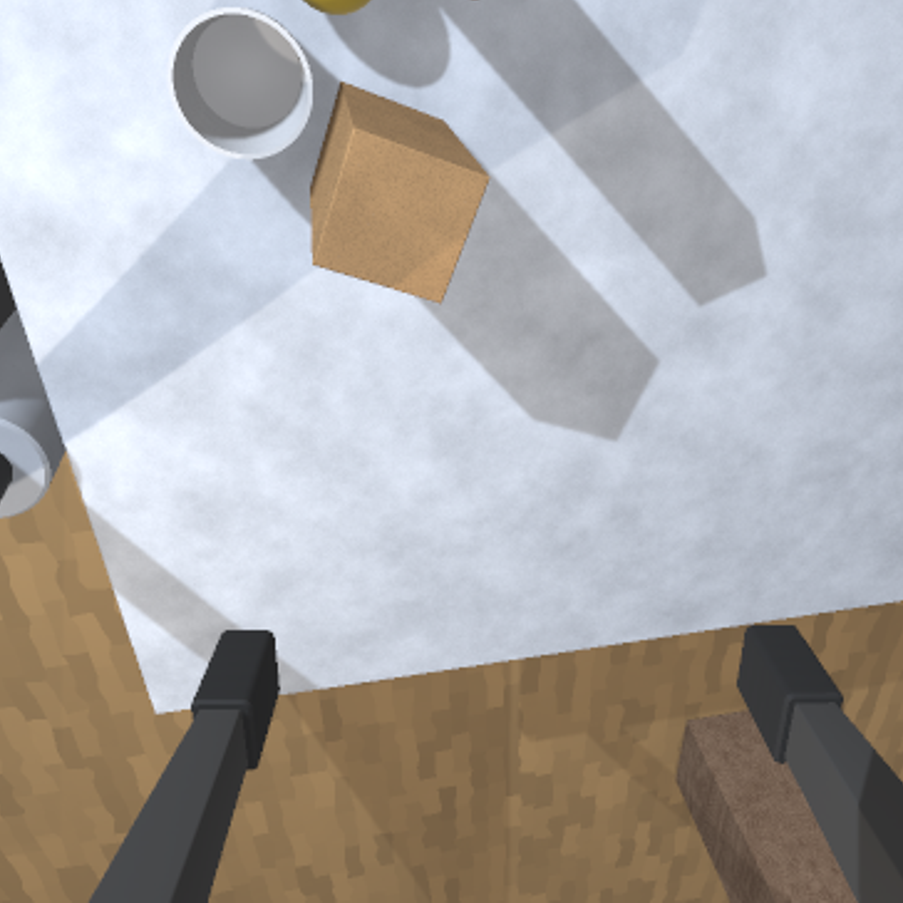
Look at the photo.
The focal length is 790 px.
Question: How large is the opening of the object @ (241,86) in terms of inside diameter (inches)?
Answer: 2.8

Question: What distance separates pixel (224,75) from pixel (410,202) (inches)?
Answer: 7.2

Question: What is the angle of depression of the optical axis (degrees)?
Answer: 56

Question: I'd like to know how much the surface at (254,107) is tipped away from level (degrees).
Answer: 0

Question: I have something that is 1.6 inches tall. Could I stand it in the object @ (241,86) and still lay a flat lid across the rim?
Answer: yes

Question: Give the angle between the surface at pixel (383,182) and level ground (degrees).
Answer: 0

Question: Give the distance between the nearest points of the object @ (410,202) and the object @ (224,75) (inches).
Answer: 0.6

